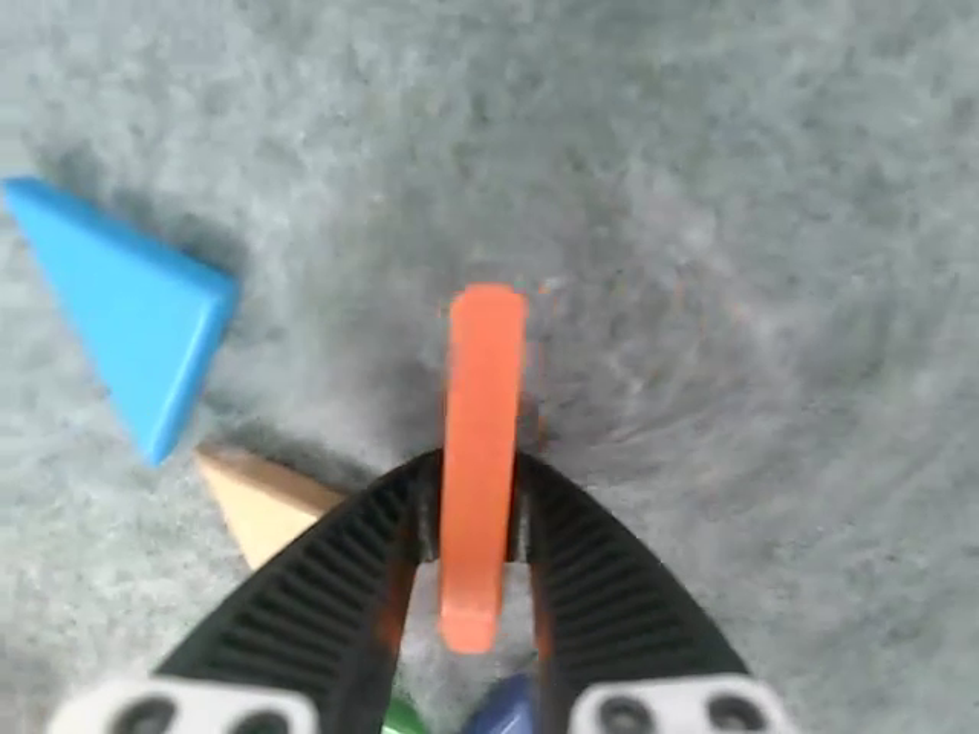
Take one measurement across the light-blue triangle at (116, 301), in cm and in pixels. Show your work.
Actual size ≈ 2.2 cm
Edges: (72, 325), (196, 259)
Apparent size = √((196 - 72)² + (325 - 259)²) = 140 px
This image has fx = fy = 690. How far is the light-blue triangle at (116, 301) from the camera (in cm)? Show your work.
Depth = focal length · actual size / apparent size = 690 · 2.2 / 140 = 10.8 cm
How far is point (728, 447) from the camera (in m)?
0.116
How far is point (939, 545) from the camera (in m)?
0.119
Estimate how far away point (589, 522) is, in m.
0.104
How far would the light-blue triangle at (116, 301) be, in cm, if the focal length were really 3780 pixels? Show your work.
Depth = focal length · actual size / apparent size = 3780 · 2.2 / 140 = 59.4 cm
